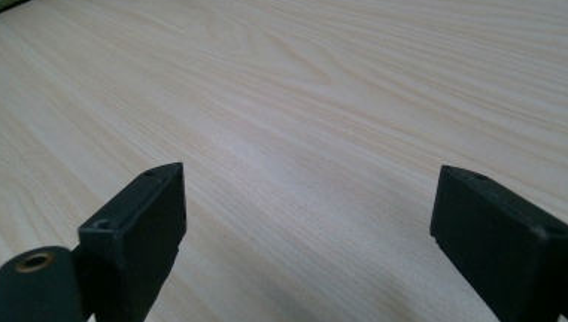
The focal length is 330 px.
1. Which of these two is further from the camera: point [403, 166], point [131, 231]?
point [403, 166]
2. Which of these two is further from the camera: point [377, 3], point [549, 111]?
point [377, 3]
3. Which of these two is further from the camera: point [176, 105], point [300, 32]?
point [300, 32]
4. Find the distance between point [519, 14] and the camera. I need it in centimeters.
21.9
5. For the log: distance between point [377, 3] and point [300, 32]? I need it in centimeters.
6.6
